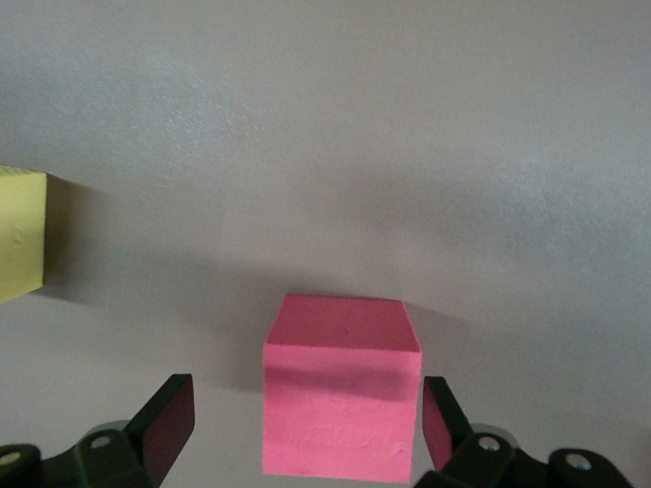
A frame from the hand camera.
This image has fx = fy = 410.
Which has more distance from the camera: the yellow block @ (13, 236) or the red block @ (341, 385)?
The yellow block.
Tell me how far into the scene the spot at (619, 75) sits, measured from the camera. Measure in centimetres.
I'd say 18.7 cm.
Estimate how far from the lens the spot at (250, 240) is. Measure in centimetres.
The depth is 21.3 cm.
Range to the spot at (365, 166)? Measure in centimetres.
Close to 20.2 cm.
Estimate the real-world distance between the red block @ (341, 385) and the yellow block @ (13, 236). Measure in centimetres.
17.0 cm or so.
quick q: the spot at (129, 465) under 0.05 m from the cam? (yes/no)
No
